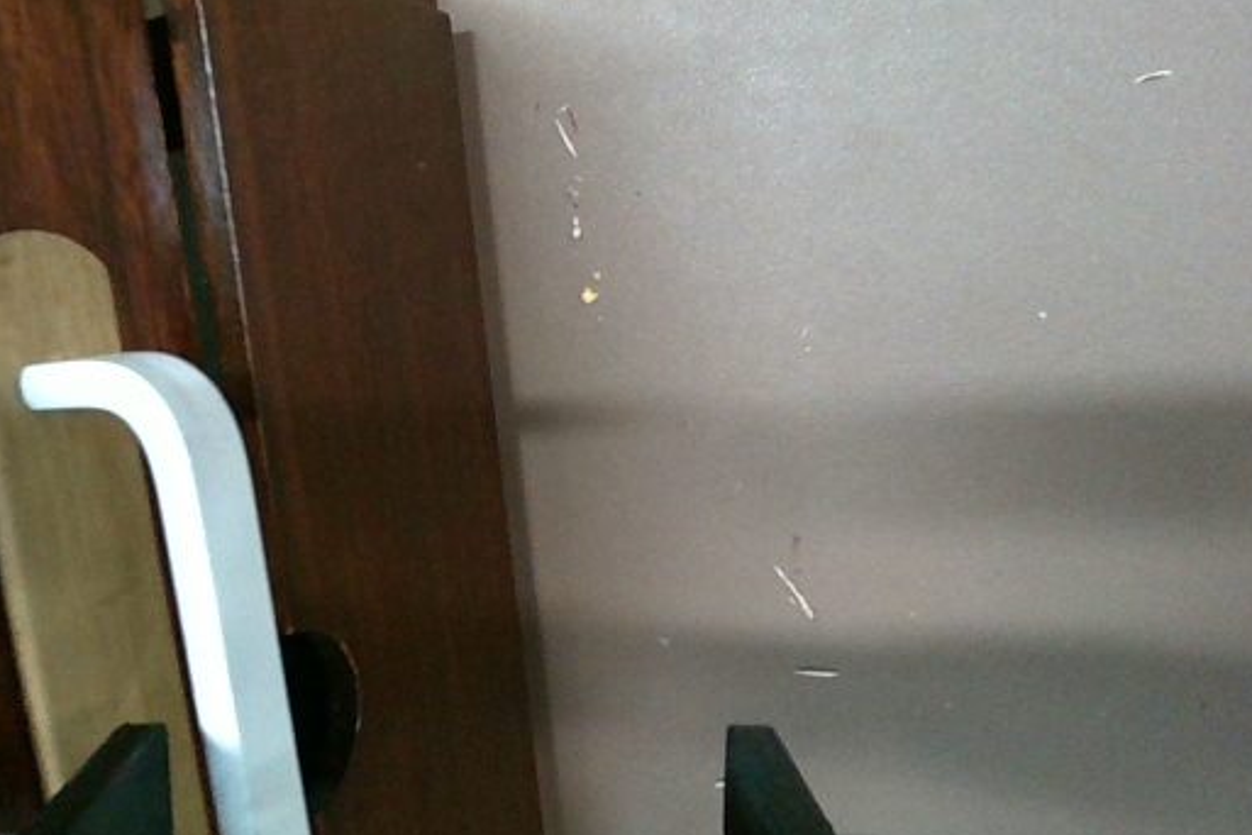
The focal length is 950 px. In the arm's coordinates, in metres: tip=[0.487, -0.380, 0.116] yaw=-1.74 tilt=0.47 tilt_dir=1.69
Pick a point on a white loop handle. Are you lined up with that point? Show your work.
White loop handle: pixel (220, 623)
Going straight down, the gripper lands at: (659, 519)
Error right in the image ≈ -0.020 m
Error up in the image ≈ 0.033 m, ignoring height (the point only appears below the landing spot because of the viewpoint)
Image right, in the arm's axes = (cos(yaw), sin(yaw)) = (cos(-1.74), sin(-1.74)) = (-0.168, -0.986)
Image up, in the arm's axes = (-sin(yaw), cos(yaw)) = (0.986, -0.168)
Move = error right * image right + error up * image up = -0.020 * (-0.168, -0.986) + 0.033 * (0.986, -0.168) = (0.036, 0.014) m
Target = tip + move = (0.487, -0.380) + (0.036, 0.014) = (0.523, -0.366) m
Length of the move = sqrt(0.036^2 + 0.014^2) = 0.039 m
Lined up (within 0.02 m)? 0.039 >= 0.02, so no
